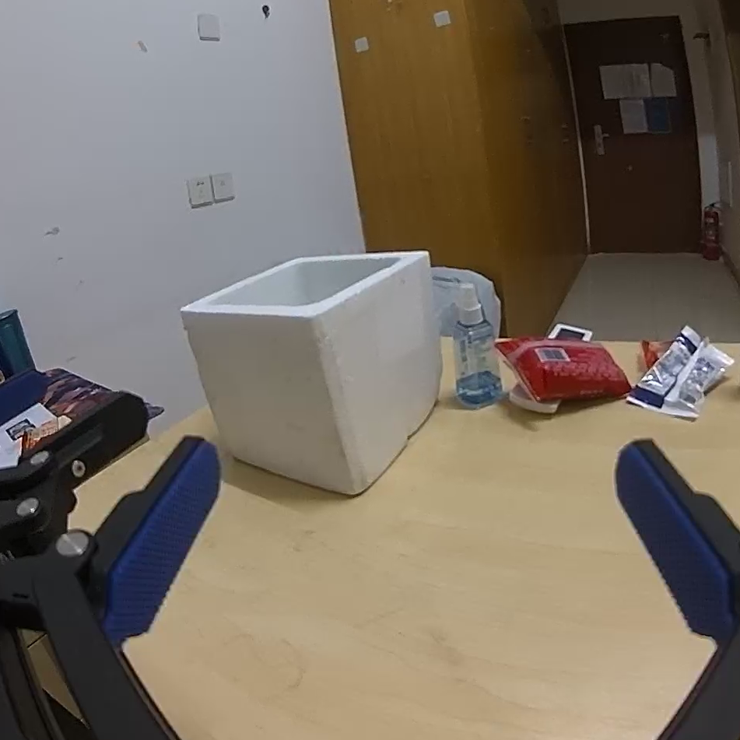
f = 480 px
Compare the true physical dimensions of the red soft pack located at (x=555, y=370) and the white foam box located at (x=318, y=359). Which is smaller?
Answer: The red soft pack
Identify the direction, left or right, in which the red soft pack must move to be horizontally centred in the picture.
Answer: Left
The white foam box located at (x=318, y=359) stays where it is. Does the red soft pack need to be moved left or right to reach it?
Answer: Left
